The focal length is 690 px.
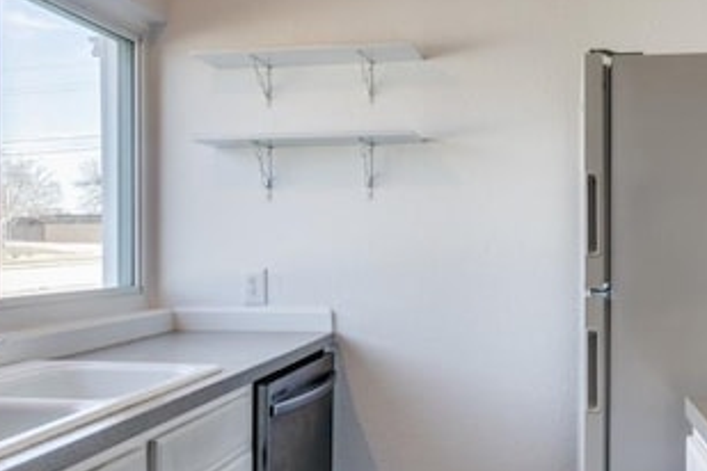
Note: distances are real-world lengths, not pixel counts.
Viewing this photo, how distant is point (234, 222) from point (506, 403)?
1215mm

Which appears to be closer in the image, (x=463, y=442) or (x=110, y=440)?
(x=110, y=440)

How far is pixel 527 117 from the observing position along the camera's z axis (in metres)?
2.37

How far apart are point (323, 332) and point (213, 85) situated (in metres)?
1.02

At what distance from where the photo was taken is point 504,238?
239 cm

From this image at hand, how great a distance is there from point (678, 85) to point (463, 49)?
44.2 inches

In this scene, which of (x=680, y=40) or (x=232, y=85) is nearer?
(x=680, y=40)

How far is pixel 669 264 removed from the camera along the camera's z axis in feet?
4.67

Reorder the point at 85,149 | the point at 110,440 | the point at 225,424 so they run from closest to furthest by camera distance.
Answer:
the point at 110,440, the point at 225,424, the point at 85,149

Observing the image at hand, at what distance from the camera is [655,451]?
1.47m

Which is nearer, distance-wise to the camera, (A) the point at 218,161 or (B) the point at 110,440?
(B) the point at 110,440

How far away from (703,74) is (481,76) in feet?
3.55

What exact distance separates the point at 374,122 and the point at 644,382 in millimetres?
1423

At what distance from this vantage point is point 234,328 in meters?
2.68

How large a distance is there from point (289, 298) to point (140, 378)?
2.47 feet

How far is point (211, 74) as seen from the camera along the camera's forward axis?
2732 mm

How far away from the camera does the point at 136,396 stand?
4.99 feet

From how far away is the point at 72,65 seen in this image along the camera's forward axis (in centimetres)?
257

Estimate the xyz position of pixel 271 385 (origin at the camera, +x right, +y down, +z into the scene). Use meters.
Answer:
(-0.22, 0.43, 2.03)

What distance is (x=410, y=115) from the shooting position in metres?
2.49

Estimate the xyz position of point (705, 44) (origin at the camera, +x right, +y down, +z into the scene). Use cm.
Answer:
(122, -66, 220)

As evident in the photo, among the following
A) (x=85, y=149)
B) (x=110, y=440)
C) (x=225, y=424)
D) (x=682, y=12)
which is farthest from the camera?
(x=85, y=149)

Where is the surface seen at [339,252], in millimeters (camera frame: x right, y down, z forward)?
(-34, 63, 2576)
